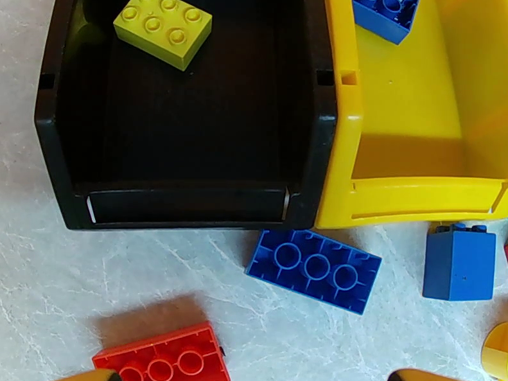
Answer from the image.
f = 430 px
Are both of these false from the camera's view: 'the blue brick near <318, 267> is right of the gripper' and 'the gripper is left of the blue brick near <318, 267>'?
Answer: no
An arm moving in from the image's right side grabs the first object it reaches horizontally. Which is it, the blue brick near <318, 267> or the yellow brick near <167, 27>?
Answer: the blue brick
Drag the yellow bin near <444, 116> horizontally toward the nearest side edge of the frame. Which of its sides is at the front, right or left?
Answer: right
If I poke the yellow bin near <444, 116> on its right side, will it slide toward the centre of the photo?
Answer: yes
